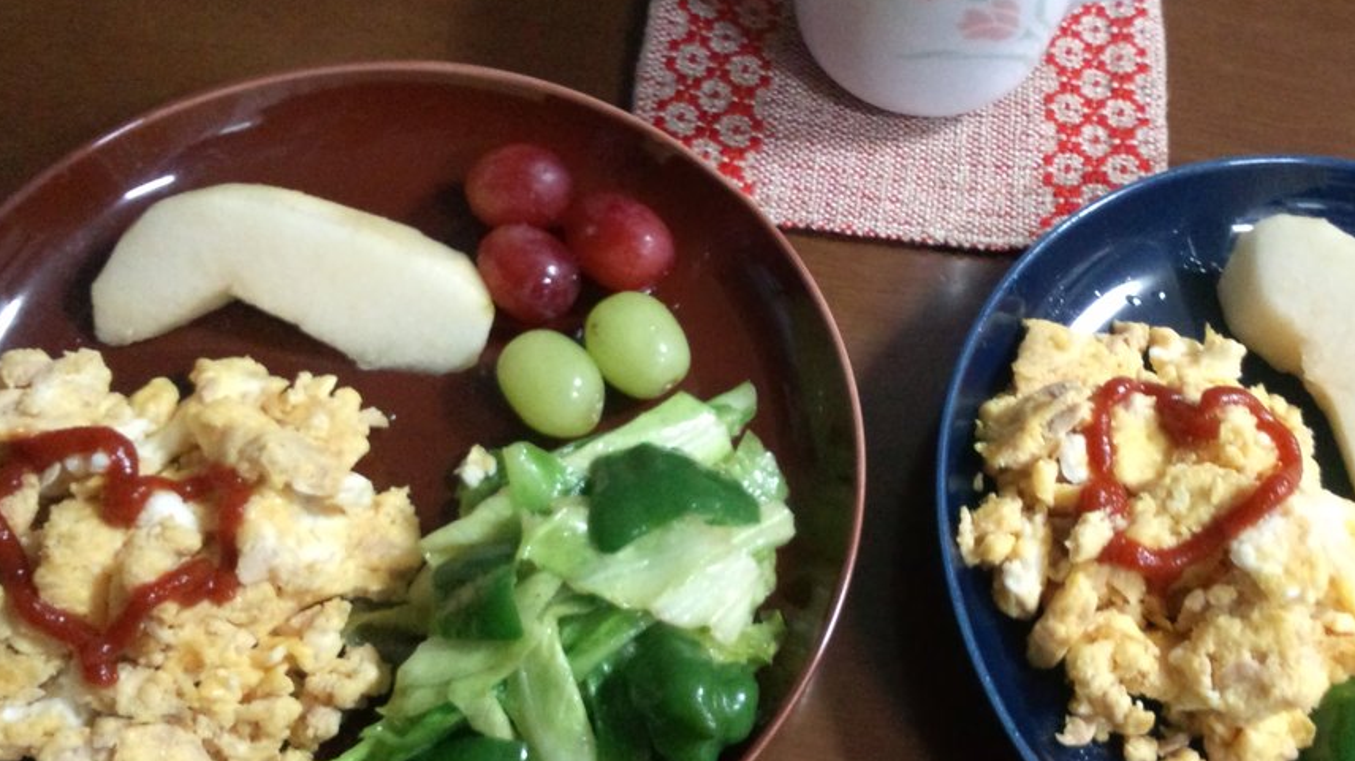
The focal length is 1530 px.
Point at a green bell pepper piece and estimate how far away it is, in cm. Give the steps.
Location: (668, 709)
Opposite edges: (599, 749), (751, 666)
Apparent size = √((751 - 599)² + (749 - 666)²) = 173 px
Actual size ≈ 3.3 cm
Distance = focal length × actual size / apparent size = 1530 × 3.3 / 173 = 29.2 cm
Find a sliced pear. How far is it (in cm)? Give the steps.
Location: (295, 274)
Opposite edges: (111, 252), (491, 306)
Apparent size = √((491 - 111)² + (306 - 252)²) = 384 px
Actual size ≈ 8.3 cm
Distance = focal length × actual size / apparent size = 1530 × 8.3 / 384 = 33.1 cm
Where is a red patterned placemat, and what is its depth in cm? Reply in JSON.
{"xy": [846, 140], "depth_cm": 37.9}
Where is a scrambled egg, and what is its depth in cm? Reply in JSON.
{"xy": [1213, 619], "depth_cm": 31.7}
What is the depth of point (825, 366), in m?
0.333
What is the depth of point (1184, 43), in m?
0.413
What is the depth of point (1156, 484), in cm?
33.0
